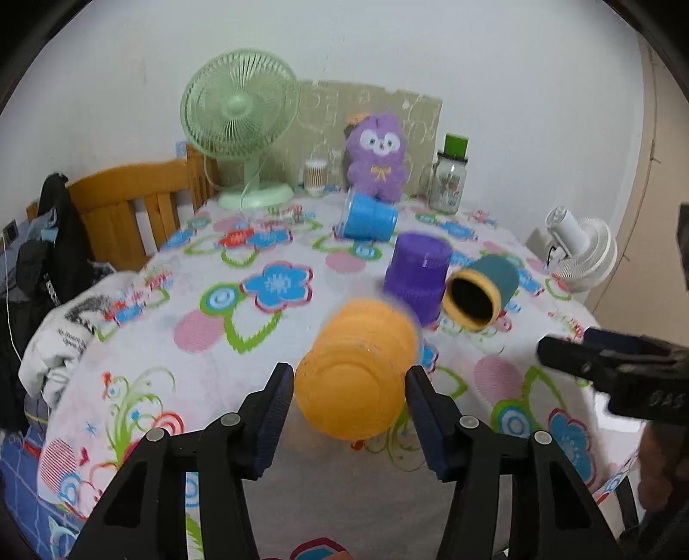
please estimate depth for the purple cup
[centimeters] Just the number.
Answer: 22.1
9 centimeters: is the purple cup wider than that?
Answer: nope
